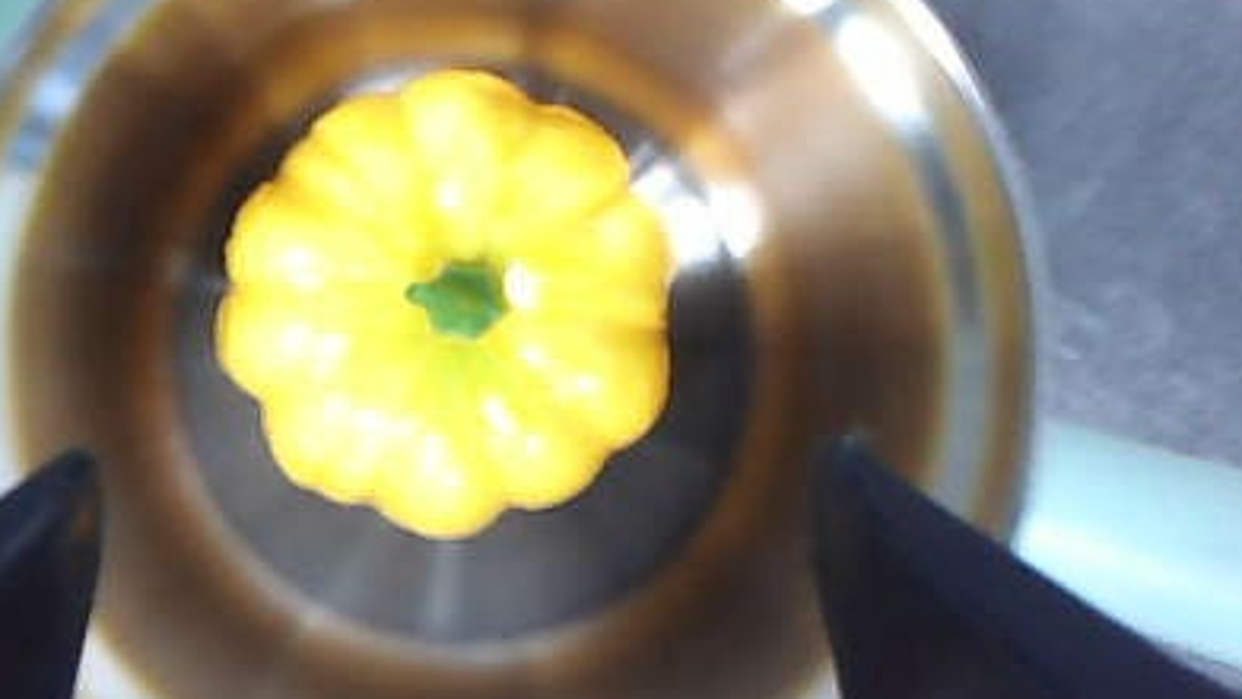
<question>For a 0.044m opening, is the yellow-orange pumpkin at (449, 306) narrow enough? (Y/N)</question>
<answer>N</answer>
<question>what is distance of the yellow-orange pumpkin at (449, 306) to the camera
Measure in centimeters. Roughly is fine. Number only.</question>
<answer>23</answer>
